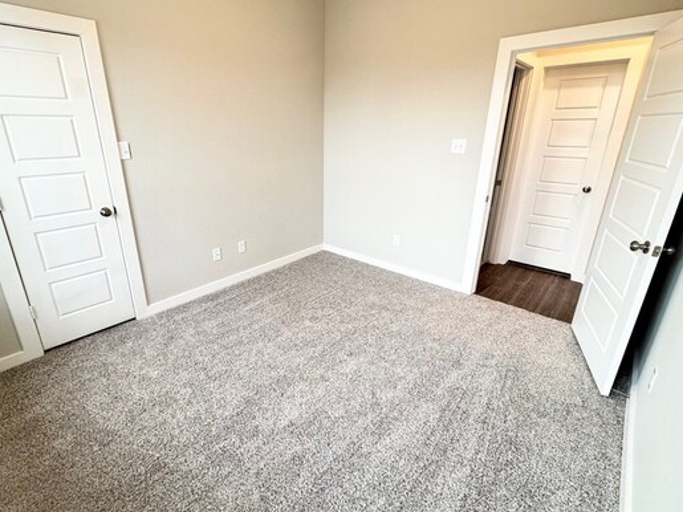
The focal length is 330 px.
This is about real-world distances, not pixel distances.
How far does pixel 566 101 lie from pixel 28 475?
4921mm

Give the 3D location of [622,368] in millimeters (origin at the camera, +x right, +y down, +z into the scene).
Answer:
(1772, 709, 2302)

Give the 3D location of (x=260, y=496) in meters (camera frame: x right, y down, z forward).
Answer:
(-0.35, 0.99, 1.35)

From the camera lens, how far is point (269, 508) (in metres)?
1.32

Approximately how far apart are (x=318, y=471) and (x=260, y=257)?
228 centimetres

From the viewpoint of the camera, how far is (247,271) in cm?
328

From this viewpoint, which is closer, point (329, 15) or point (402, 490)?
point (402, 490)

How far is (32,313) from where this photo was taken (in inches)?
76.7

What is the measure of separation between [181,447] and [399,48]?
3.43m

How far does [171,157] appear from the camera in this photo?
243 centimetres

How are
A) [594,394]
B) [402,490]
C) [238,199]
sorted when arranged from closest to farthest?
[402,490]
[594,394]
[238,199]

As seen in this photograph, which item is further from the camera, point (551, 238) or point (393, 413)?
point (551, 238)

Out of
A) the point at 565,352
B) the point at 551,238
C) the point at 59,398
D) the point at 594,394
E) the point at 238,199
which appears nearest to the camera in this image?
the point at 59,398

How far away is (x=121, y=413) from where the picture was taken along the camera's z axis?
168 cm

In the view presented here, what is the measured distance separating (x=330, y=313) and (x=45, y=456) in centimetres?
189

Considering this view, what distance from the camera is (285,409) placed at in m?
1.78

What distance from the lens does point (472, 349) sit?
2.40 metres

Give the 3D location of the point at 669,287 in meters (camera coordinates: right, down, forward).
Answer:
(1.71, 0.16, 1.91)

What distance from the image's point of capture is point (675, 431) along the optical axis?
1.23 meters

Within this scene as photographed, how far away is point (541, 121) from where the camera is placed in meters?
3.64

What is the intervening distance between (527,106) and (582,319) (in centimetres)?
228

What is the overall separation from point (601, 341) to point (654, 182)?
37.0 inches

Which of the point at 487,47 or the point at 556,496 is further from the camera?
the point at 487,47
